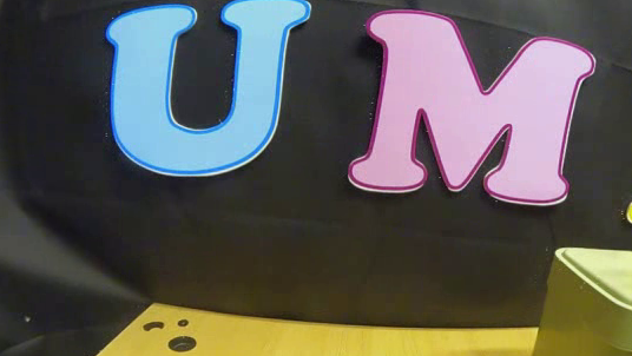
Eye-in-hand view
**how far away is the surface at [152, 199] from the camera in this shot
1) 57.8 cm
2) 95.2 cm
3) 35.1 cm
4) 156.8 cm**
1)

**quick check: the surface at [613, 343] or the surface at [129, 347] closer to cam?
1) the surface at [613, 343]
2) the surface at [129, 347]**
1)

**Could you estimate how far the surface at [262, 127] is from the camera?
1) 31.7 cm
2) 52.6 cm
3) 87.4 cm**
2)

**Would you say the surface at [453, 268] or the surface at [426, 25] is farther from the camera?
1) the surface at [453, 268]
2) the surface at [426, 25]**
1)

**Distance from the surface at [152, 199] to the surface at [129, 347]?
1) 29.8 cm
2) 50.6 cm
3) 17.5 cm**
1)

